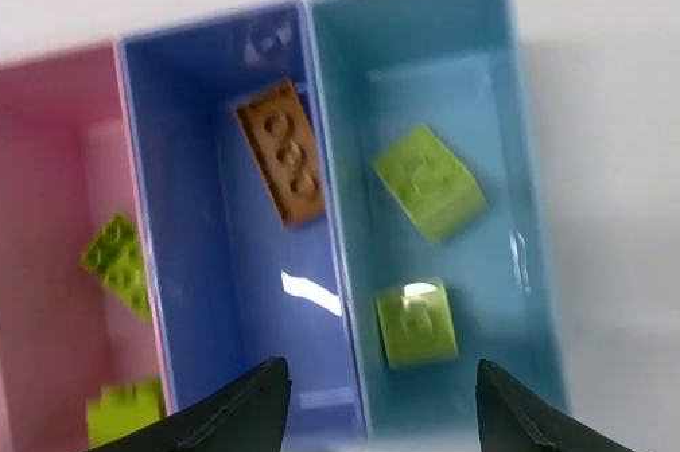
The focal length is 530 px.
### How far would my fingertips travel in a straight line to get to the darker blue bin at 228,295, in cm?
About 13.6cm.

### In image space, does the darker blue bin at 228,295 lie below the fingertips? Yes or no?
No.

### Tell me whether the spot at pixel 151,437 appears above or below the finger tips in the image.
Below.

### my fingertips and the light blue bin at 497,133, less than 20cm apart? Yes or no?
Yes.

